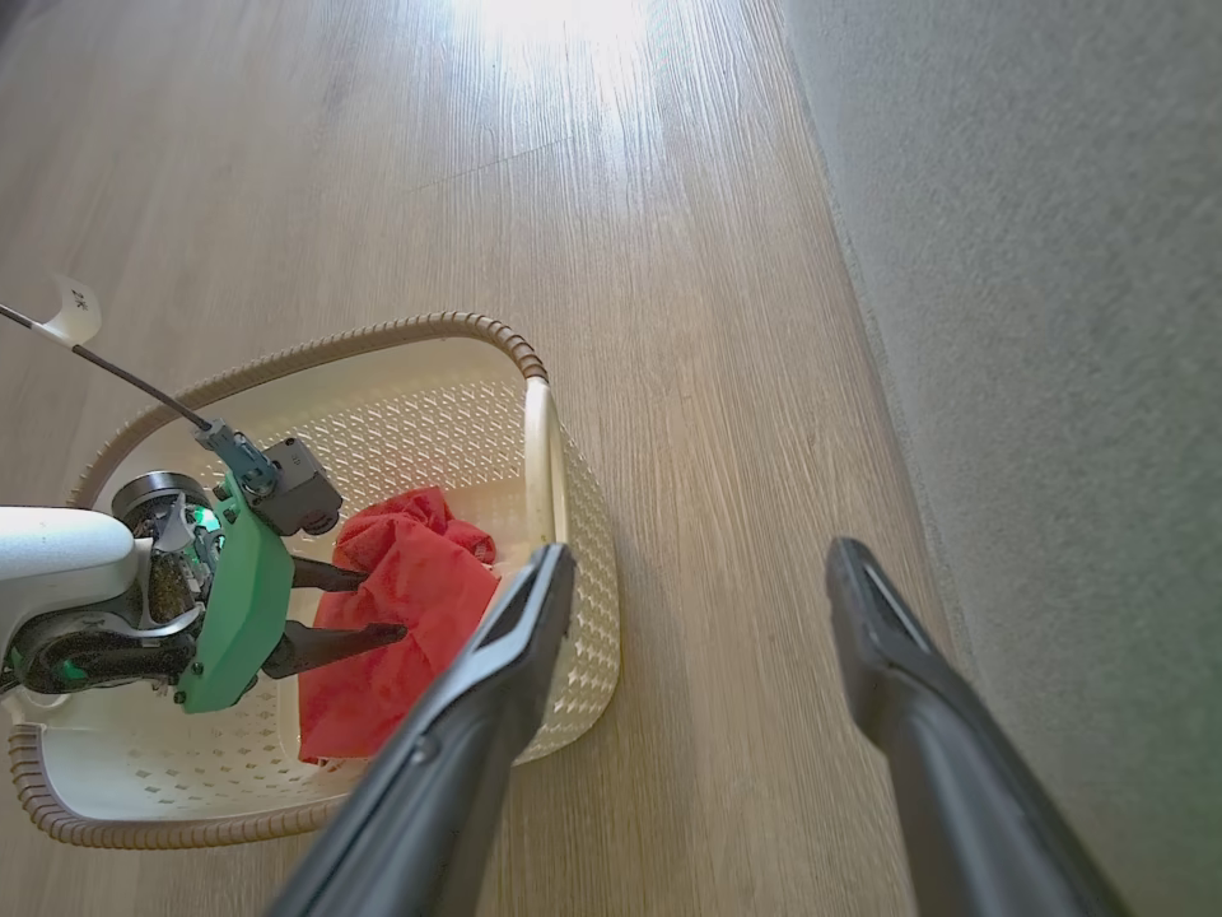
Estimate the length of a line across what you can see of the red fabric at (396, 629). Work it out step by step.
Actual size ≈ 16.5 cm
Edge pixels: (361, 755), (437, 490)
Size in pixels = √((437 - 361)² + (755 - 490)²) = 276 px
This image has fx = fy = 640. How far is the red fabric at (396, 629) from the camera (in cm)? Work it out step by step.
Distance = focal length × actual size / size in pixels = 640 × 16.5 / 276 = 38.3 cm
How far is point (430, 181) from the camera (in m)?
0.621
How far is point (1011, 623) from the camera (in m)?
0.172
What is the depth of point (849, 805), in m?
0.325
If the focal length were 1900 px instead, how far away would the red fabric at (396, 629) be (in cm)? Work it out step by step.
Distance = focal length × actual size / size in pixels = 1900 × 16.5 / 276 = 113.6 cm
